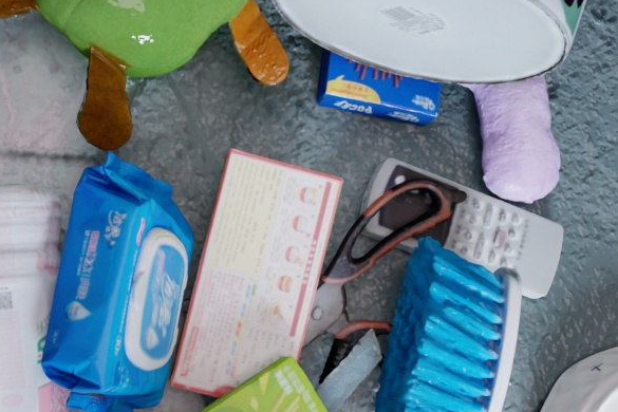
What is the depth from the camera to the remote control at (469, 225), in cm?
69.0
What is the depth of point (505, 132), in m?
0.678
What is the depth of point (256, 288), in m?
0.612
